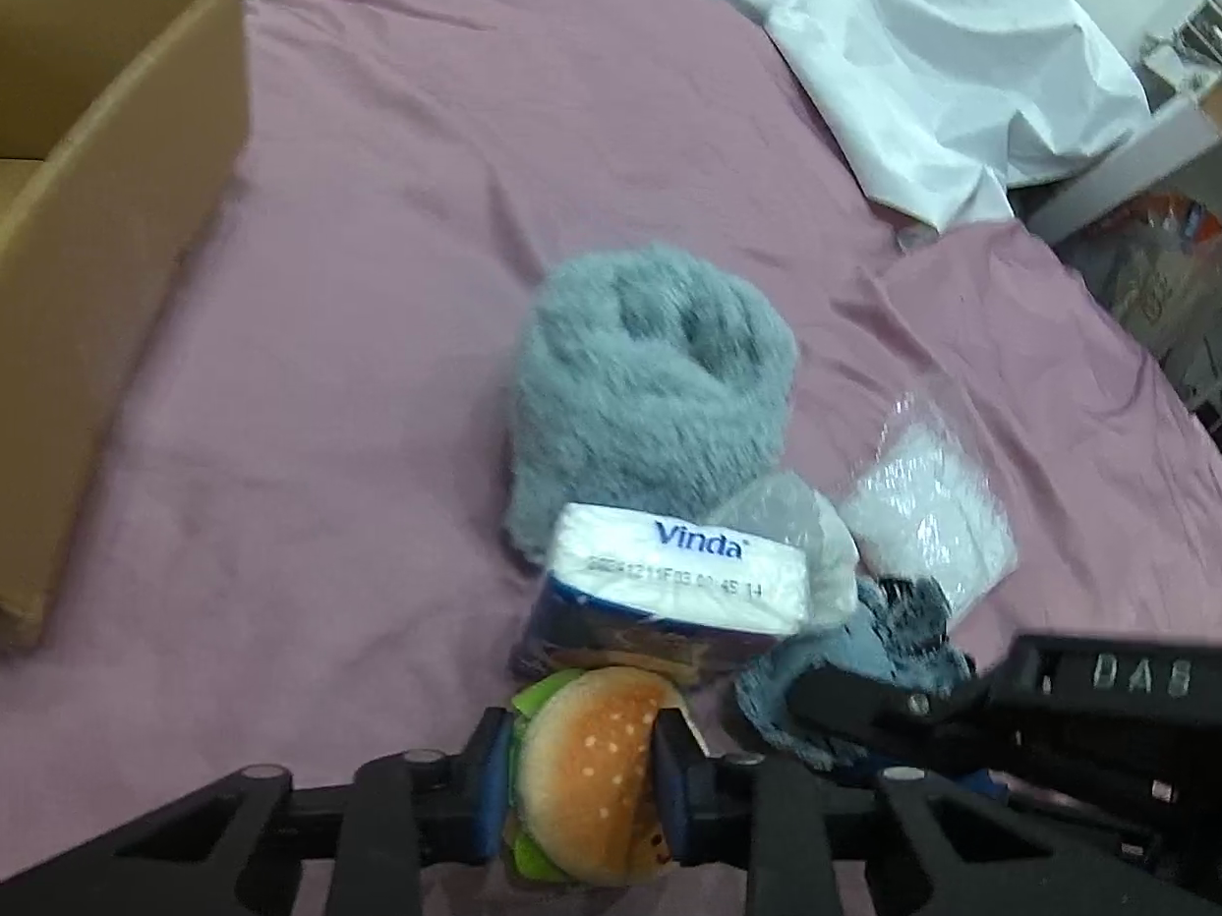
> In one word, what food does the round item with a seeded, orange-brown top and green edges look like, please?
Burger
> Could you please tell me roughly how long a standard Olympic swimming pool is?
About 50 metres
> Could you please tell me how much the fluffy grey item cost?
Sorry, the photo can't show that.
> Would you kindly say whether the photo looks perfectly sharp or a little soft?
A little soft
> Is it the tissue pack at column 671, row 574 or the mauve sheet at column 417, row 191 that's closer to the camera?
The tissue pack.
